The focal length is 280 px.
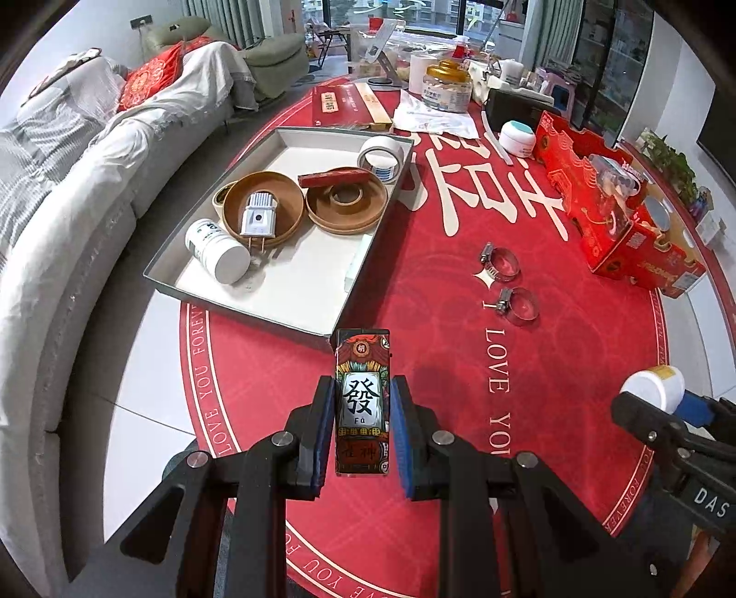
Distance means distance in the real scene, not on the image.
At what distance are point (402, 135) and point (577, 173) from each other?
267 mm

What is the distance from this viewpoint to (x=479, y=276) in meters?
0.246

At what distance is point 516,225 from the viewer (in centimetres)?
28.1

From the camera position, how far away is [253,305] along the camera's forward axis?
23.1 centimetres

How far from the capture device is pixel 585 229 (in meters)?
0.256

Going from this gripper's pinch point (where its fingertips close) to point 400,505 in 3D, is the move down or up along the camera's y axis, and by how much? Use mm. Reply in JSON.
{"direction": "down", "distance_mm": 95}

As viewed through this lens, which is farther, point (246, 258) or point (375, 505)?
point (246, 258)

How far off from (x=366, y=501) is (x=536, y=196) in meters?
0.405

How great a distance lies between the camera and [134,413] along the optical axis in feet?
1.885

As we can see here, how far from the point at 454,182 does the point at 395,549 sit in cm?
38.2

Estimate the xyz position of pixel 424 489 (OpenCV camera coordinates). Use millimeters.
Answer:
(16, 45, 61)

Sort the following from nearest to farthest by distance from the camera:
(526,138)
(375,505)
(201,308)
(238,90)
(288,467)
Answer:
(288,467), (375,505), (201,308), (526,138), (238,90)

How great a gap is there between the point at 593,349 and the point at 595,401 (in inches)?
2.06

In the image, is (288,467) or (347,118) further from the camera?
(347,118)

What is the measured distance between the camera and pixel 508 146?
35.4 centimetres

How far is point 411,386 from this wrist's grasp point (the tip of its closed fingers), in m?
0.080

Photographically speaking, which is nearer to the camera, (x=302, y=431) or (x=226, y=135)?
(x=302, y=431)

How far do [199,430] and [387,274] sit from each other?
0.678ft

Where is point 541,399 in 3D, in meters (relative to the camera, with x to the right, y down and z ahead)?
(0.147, 0.069, 0.189)

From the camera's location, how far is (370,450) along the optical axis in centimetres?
10.7

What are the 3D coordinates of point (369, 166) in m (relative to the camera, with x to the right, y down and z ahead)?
(0.010, -0.177, 0.306)

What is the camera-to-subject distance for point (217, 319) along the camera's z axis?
22.9 centimetres

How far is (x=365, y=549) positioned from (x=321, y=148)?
453 millimetres

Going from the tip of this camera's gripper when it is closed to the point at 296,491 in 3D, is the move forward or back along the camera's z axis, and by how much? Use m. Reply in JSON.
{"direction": "back", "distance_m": 0.068}

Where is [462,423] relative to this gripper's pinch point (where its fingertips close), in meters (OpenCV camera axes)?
(0.074, 0.045, 0.055)

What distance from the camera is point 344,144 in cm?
33.8

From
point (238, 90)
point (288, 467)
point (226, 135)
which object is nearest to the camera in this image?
point (288, 467)
